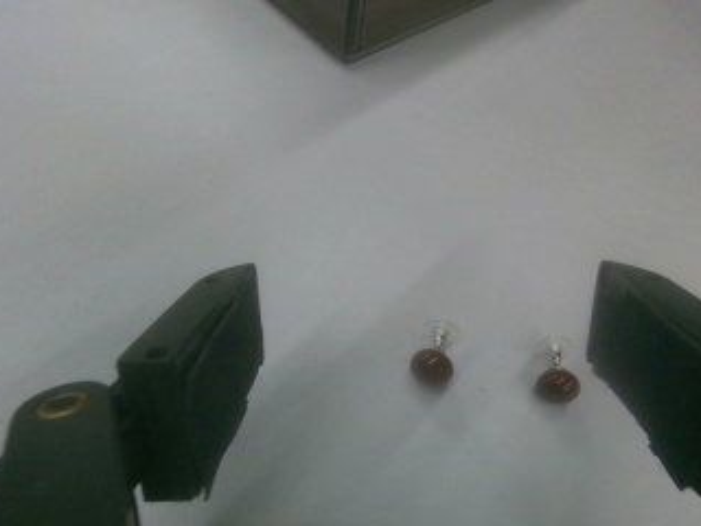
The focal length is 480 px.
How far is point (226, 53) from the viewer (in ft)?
0.61

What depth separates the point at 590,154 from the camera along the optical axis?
0.18 meters

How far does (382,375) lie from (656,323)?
0.07m

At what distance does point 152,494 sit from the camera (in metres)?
0.07

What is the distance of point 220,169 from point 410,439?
0.336ft

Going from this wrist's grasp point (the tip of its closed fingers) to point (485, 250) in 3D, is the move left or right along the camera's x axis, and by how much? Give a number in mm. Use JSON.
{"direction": "right", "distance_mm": 27}

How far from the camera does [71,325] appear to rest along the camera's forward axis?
126 mm

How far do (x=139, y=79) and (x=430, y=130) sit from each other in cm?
10.8

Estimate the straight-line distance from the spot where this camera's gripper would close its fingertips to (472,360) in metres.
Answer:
0.04

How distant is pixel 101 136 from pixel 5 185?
0.101 feet

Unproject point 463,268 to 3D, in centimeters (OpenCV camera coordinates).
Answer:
(3.6, 0.2, 14.9)

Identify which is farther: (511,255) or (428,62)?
(428,62)

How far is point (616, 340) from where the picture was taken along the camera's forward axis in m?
0.09

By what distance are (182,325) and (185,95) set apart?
12.7cm

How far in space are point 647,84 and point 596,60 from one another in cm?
2.6

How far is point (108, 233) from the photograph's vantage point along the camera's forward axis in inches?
5.56

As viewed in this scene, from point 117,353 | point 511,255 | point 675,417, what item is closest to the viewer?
point 675,417

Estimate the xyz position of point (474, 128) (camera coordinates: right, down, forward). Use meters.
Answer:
(0.049, -0.053, 0.183)

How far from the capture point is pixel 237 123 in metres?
0.17

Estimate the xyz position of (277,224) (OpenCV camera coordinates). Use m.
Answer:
(-0.023, -0.012, 0.149)

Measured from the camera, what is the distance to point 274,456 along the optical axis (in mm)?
115

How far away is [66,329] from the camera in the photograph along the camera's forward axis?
12.5cm

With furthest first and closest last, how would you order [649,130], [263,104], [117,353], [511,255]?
[649,130] > [263,104] > [511,255] > [117,353]

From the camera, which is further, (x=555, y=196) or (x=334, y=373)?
(x=555, y=196)

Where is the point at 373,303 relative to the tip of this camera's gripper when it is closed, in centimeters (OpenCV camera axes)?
(-1.0, 0.5, 2.8)

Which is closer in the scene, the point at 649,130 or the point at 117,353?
the point at 117,353

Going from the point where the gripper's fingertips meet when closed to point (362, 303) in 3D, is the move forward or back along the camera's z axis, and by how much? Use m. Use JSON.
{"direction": "forward", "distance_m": 0.027}
